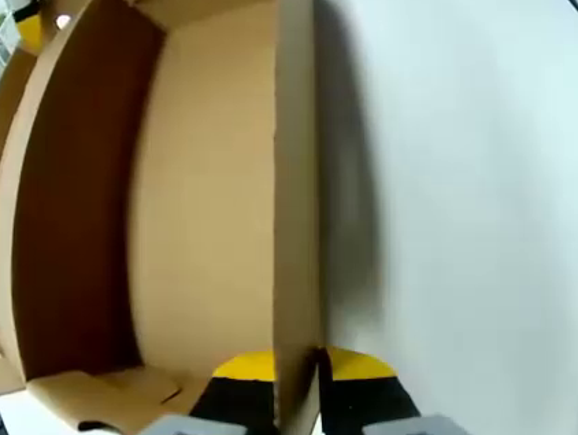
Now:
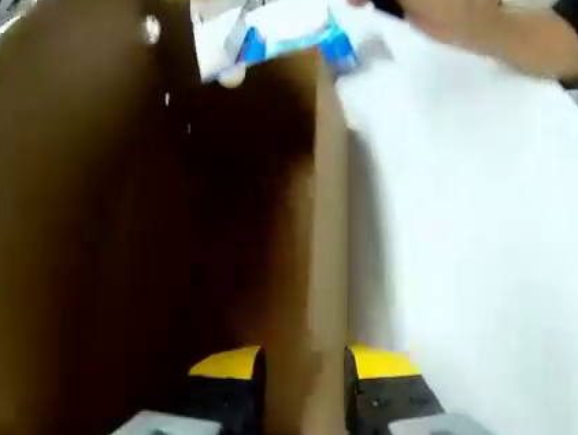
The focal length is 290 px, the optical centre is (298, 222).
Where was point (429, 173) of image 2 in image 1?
[425, 34]
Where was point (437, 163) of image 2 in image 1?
[434, 27]
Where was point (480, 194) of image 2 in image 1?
[484, 63]
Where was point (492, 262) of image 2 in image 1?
[503, 136]
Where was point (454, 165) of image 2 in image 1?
[453, 31]
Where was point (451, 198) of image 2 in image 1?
[452, 62]
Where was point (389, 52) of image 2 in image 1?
out of view
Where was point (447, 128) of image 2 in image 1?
out of view
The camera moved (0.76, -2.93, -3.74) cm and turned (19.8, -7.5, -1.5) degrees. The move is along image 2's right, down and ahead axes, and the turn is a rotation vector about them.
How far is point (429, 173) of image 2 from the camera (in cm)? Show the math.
In image 1: (425, 34)
Lens distortion: too large to triangulate
Depth by eye: about 21.4 cm
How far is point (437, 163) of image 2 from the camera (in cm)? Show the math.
In image 1: (434, 27)
Lens distortion: too large to triangulate
Depth by eye: about 21.5 cm
